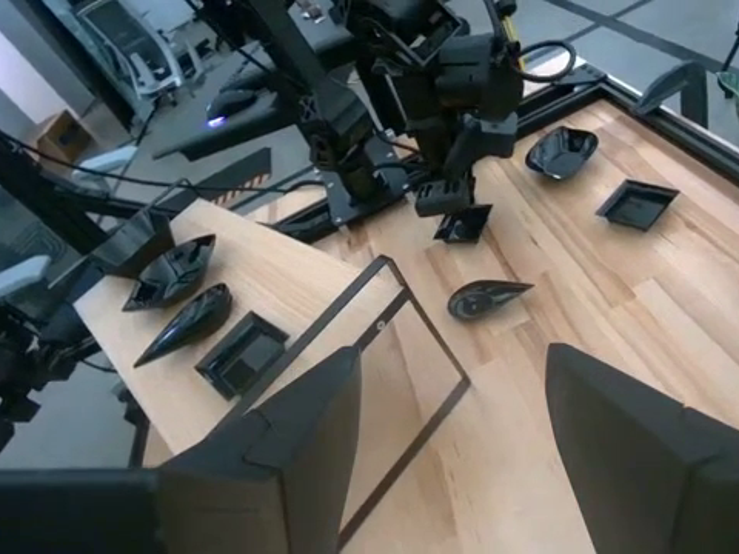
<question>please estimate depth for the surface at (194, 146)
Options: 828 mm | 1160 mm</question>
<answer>1160 mm</answer>
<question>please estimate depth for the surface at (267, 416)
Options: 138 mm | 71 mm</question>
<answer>71 mm</answer>
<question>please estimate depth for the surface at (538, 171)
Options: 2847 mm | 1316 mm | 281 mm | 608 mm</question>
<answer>608 mm</answer>
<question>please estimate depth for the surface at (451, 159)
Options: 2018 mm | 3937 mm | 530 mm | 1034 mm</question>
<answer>530 mm</answer>
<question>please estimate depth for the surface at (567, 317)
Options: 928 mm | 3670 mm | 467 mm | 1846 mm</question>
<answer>467 mm</answer>
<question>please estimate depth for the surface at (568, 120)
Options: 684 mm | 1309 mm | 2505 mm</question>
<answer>684 mm</answer>
